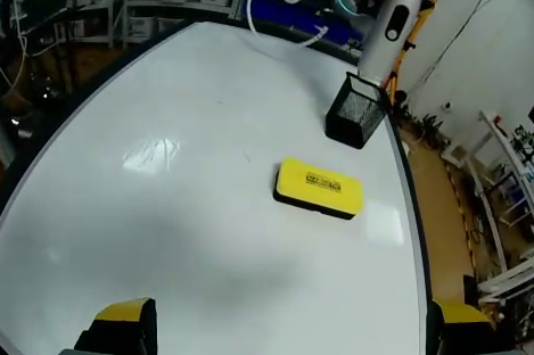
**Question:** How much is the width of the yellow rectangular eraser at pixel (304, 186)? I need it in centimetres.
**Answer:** 5.4 centimetres.

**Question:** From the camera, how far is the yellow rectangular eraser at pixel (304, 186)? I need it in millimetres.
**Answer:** 281 millimetres.

